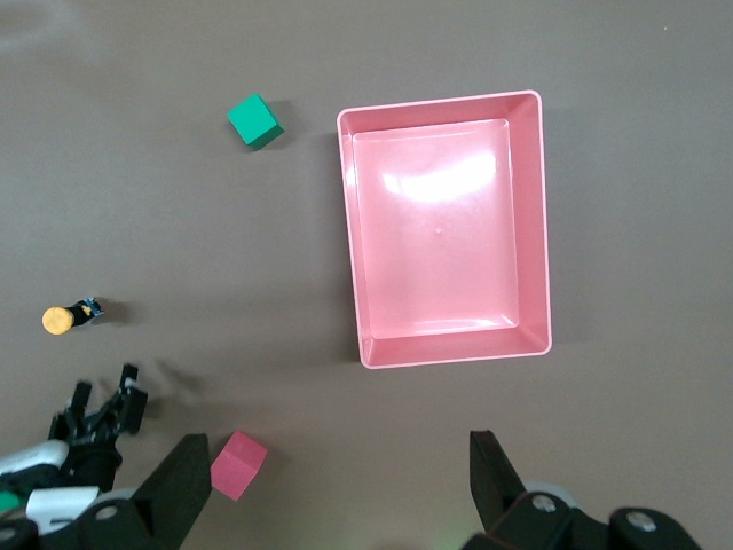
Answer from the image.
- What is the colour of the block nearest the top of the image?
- Green, with a teal tint
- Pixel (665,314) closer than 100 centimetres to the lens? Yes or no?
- yes
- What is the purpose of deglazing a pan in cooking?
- Deglazing uses liquid to loosen the browned bits from the pan so that their flavour can enrich a sauce.
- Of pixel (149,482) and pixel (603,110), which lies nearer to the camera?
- pixel (149,482)
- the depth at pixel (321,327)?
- 66 centimetres
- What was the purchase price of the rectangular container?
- The price of the container cannot be determined from the photograph.
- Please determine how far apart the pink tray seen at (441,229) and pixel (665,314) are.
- 35 centimetres
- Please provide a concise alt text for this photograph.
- An overhead view shows an open container, two small blocks and parts of robotic hardware on a plain grey surface.
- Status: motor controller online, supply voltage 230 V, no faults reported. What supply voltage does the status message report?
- The status message reports a supply voltage of 230 V.
